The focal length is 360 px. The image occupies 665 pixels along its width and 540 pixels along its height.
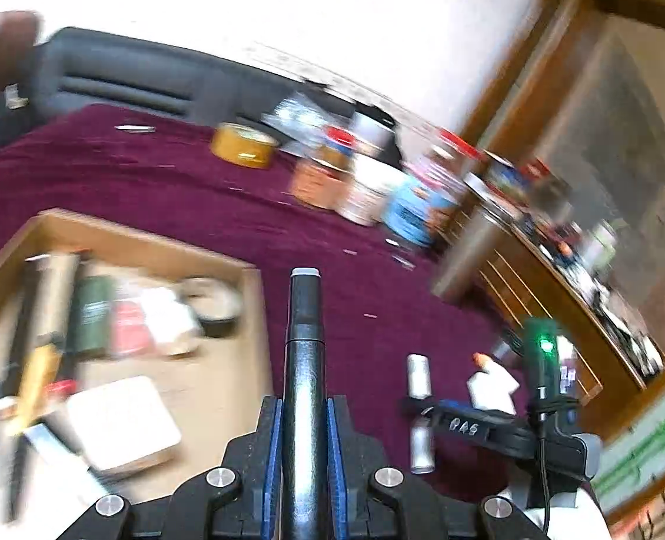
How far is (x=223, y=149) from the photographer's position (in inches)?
23.57

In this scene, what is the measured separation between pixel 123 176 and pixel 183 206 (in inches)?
3.90

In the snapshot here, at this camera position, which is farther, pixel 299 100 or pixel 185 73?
pixel 299 100

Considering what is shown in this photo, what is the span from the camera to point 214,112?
51.82 inches

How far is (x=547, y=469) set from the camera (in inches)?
6.84

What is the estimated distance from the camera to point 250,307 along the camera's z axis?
0.939 feet

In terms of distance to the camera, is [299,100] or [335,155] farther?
[299,100]

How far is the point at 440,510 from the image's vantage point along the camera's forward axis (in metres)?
0.061

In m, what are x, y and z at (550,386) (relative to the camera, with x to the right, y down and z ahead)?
(0.146, 0.071, 0.200)

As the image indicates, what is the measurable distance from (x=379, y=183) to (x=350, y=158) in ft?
0.234

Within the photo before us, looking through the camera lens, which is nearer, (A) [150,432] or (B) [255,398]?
(A) [150,432]

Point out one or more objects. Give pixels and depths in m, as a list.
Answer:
- cardboard box (257, 332): 0.262 m
- black marker (305, 365): 0.118 m

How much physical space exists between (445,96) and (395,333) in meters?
1.764

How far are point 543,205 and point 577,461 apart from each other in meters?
1.491

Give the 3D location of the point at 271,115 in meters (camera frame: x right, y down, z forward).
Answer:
(-0.230, -0.629, 1.352)

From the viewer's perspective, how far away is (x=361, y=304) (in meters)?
0.429

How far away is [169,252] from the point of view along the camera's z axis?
11.12 inches

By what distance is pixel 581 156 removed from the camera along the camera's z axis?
124.4 centimetres
